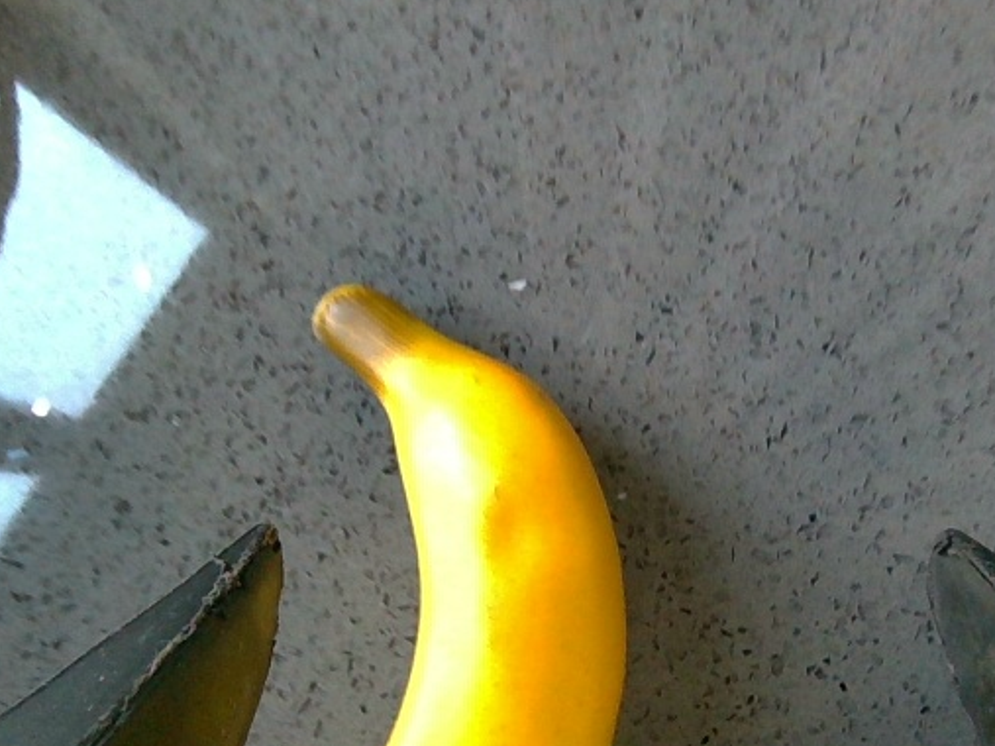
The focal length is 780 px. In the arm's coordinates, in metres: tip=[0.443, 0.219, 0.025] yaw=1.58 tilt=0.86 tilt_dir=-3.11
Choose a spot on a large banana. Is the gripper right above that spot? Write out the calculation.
Large banana: pixel (499, 741)
Where the gripper would land: (589, 577)
Offset right in the picture ≈ -0.014 m
Offset up in the picture ≈ -0.027 m
Picture right, in the arm's axes = (cos(yaw), sin(yaw)) = (cos(1.58), sin(1.58)) = (-0.009, 1.000)
Picture up, in the arm's axes = (-sin(yaw), cos(yaw)) = (-1.000, -0.009)
Move = offset right × picture right + offset up × picture up = -0.014 × (-0.009, 1.000) + (-0.027) × (-1.000, -0.009) = (0.027, -0.014) m
Goal = tip + move = (0.443, 0.219) + (0.027, -0.014) = (0.470, 0.205) m
Length of the move = √(0.027² + (-0.014)²) = 0.030 m
Lined up (within 0.02 m)? 0.030 ≥ 0.02, so no
